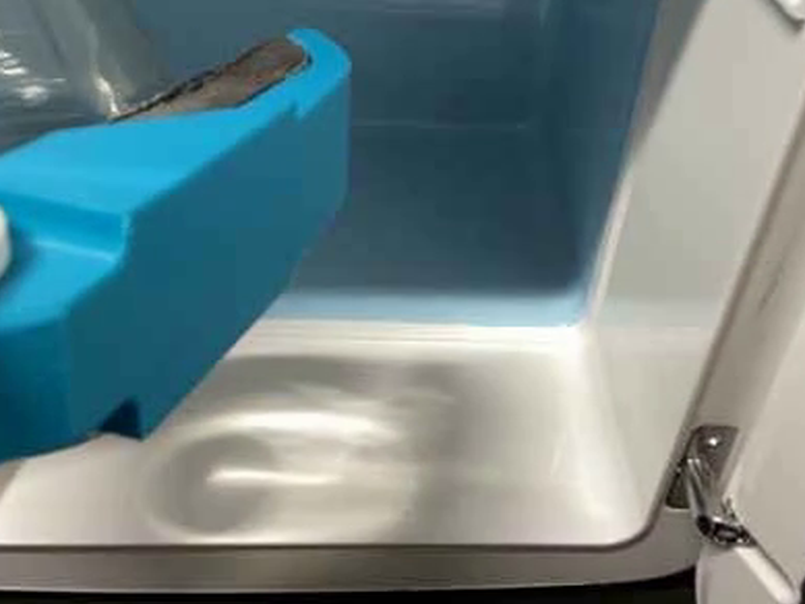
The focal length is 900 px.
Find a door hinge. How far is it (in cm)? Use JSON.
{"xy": [700, 485], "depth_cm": 23.3}
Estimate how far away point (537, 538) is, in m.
0.254
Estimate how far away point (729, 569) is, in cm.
23.3
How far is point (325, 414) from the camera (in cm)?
28.2
